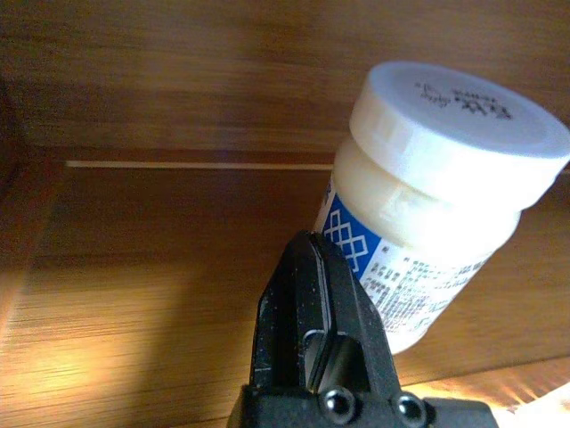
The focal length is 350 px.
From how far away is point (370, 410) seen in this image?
5.9 centimetres

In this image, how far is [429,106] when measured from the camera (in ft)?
0.269

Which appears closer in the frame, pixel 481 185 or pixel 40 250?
pixel 481 185

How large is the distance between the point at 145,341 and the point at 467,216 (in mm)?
120

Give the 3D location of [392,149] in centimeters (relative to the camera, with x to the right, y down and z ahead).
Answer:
(2.5, -1.5, 8.1)

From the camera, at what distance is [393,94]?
0.078m

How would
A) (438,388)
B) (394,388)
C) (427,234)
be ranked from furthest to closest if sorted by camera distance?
(438,388)
(427,234)
(394,388)

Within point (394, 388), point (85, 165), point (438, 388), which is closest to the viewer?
point (394, 388)

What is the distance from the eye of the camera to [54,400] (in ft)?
0.378

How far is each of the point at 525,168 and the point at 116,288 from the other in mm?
151

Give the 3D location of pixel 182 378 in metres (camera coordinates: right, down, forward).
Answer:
(-0.037, 0.059, 0.125)

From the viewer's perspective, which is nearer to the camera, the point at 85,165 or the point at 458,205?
the point at 458,205

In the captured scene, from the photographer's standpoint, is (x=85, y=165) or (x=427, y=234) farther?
(x=85, y=165)

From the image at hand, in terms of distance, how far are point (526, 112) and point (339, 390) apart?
85 millimetres

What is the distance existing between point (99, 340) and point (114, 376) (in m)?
0.017

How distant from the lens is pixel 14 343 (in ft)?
0.420

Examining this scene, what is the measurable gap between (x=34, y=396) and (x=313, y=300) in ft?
0.353

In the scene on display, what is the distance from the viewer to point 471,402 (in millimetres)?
64

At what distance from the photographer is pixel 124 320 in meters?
0.139

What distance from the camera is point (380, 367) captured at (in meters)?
0.067

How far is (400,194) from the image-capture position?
0.286ft

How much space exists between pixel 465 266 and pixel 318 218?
46 millimetres

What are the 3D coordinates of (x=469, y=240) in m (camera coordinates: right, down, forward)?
(0.049, 0.007, 0.093)
